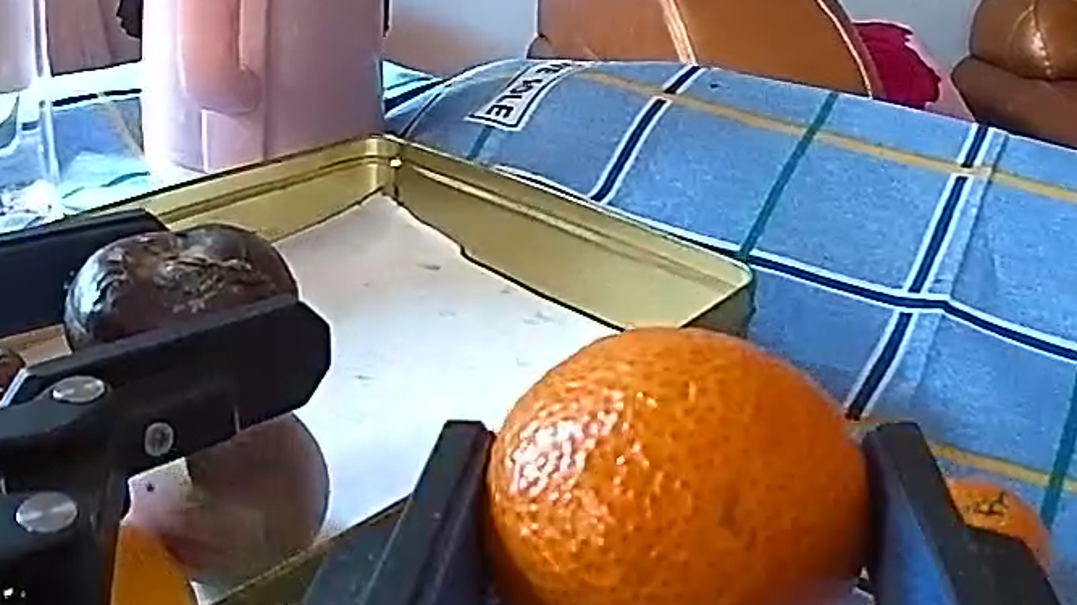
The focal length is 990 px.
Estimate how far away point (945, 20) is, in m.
2.713
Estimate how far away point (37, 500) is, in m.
0.085
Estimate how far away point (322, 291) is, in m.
0.368
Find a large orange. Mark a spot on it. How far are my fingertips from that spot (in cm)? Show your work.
Where the fingertips would meet: pixel (681, 464), depth: about 12.9 cm
Large orange: pixel (675, 526), depth: about 9.3 cm
Forward = object depth - fingertip depth = 9.3 - 12.9 = -3.6 cm
Right of the fingertips: about -0.1 cm
Down from the fingertips: about -0.4 cm
Total distance = sqrt(forward^2 + right^2 + down^2) = sqrt((-3.6)^2 + (-0.1)^2 + (-0.4)^2) = 3.6 cm
